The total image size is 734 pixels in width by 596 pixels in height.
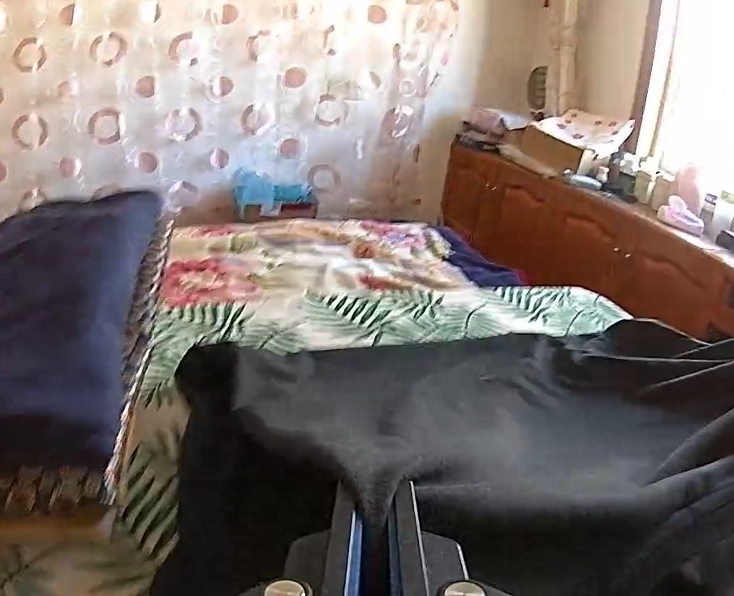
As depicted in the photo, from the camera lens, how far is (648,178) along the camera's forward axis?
5.437ft

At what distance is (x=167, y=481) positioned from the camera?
0.259 m

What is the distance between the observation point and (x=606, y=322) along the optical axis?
549mm

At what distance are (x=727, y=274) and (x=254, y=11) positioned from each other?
1.856 meters

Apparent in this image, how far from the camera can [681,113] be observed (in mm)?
1637

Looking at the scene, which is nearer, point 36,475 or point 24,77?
point 36,475

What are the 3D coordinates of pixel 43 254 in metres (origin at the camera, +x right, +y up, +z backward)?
(-0.214, 0.037, -0.285)

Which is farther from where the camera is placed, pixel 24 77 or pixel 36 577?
pixel 24 77

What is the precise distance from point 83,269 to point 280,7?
6.123ft

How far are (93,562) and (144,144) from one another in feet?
6.157

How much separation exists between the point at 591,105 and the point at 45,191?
2.259 meters

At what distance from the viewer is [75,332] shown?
0.227 meters

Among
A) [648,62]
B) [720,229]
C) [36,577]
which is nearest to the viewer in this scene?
[36,577]

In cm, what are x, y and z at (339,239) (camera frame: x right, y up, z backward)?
(-7.7, 16.8, -142.2)

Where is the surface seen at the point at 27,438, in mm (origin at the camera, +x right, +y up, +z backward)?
(-150, -55, -177)

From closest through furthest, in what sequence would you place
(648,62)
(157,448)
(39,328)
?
(39,328), (157,448), (648,62)

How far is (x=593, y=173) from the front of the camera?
1754 mm

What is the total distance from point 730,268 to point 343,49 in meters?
1.620

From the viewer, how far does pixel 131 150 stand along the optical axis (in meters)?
1.750

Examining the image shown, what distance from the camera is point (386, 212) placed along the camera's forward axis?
2.283m

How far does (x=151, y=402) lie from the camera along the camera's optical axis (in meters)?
0.321

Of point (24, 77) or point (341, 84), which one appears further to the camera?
point (341, 84)

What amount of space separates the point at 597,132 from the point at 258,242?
4.663 ft
